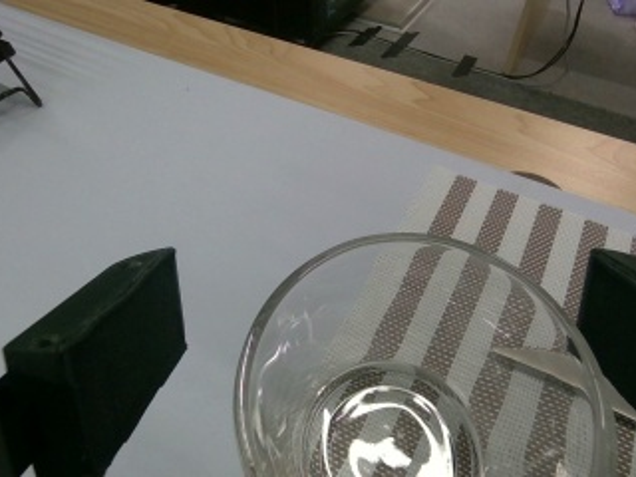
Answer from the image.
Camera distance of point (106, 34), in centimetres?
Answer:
38.0 cm
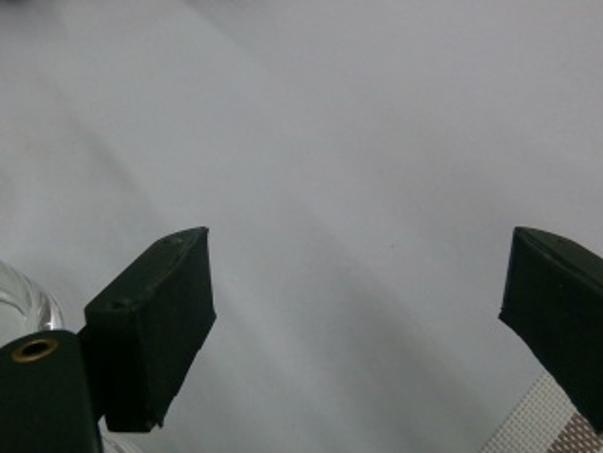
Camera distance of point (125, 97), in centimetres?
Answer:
22.1 cm
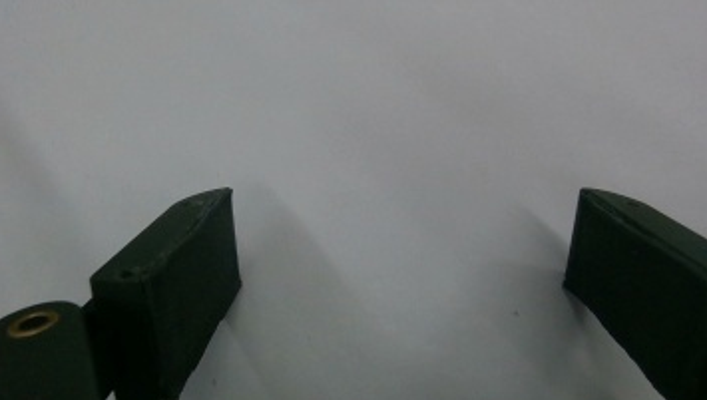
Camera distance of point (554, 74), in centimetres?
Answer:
12.9 cm
